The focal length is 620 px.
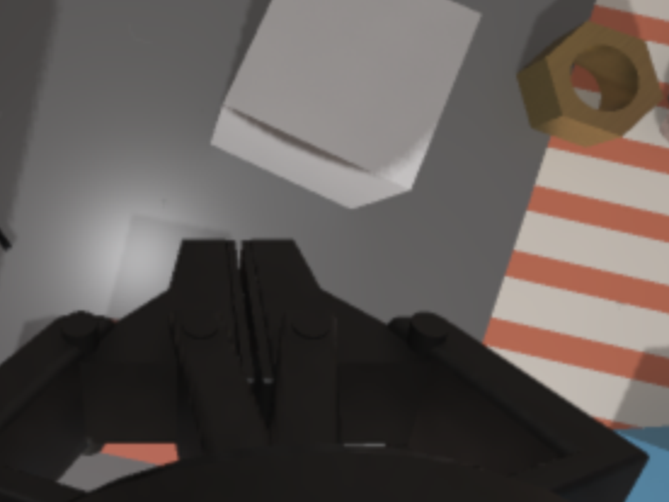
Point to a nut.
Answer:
(612, 73)

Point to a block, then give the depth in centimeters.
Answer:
(345,78), 15.2 centimeters

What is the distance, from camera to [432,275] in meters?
0.209

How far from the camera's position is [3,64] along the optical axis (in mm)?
174

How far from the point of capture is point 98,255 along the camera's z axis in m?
0.182

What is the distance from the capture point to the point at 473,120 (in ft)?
0.703

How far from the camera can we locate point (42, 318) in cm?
17.7

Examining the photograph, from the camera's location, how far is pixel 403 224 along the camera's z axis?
0.207m

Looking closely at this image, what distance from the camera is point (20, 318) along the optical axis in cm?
17.5
